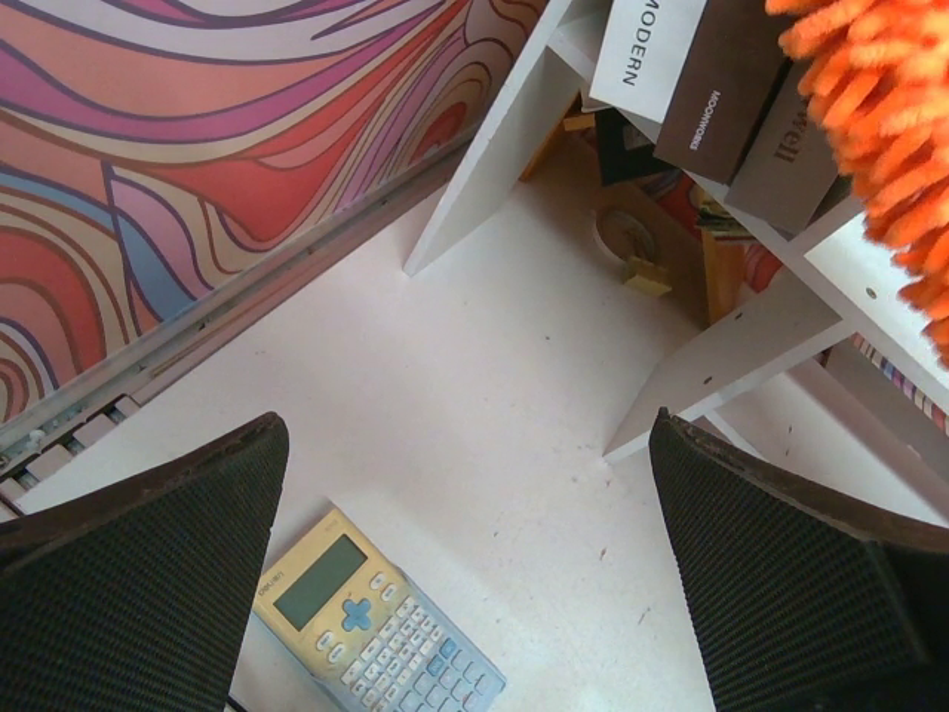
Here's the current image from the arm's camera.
how much left or right till im lined up with the calculator
[m] Just the number. Positive means right. Answer: -0.068
Tell me how far into the scene the calculator sits, measured from the camera. [m] Just the number. Answer: 0.354
